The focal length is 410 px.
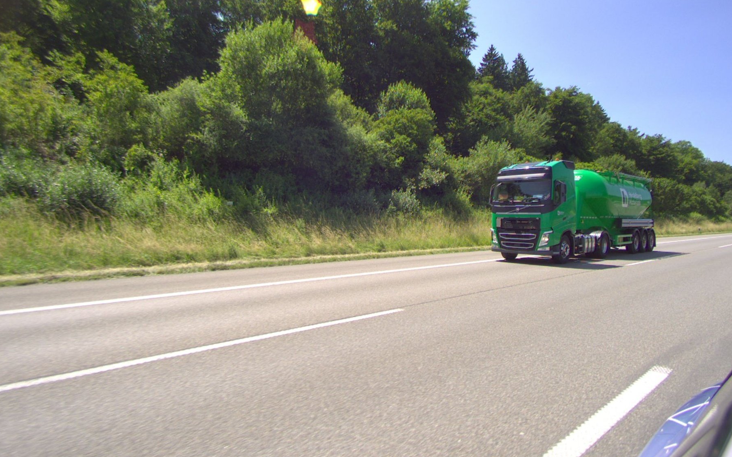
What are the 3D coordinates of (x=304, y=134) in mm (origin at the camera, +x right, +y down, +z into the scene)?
(-3521, -5213, 23025)

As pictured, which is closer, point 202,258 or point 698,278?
point 698,278

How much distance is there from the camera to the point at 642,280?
10.5 meters

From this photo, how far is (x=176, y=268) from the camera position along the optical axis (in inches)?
458

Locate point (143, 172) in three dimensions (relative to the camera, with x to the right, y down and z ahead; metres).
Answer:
(-10.03, -2.44, 17.96)

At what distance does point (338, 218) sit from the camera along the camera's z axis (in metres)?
21.8

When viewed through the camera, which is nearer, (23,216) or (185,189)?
(23,216)

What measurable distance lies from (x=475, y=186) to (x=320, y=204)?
49.0 feet

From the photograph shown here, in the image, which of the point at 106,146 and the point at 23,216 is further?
the point at 106,146

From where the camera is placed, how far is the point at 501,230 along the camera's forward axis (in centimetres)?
1580

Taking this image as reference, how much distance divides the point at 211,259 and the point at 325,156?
11201mm

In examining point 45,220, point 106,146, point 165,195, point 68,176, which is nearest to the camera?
point 45,220

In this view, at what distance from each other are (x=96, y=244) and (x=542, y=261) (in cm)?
1528

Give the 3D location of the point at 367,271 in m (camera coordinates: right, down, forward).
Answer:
(0.04, 1.21, 11.87)

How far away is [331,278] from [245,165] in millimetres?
15389

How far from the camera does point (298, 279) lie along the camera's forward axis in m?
10.2

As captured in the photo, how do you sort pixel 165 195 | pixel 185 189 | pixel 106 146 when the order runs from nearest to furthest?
pixel 165 195, pixel 185 189, pixel 106 146

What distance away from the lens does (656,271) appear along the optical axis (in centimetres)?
1242

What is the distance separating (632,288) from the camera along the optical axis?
30.3 ft

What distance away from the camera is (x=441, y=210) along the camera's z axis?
27.6m

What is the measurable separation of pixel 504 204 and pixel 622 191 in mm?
6877

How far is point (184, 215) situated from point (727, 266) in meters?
19.9

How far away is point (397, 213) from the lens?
24.7 meters
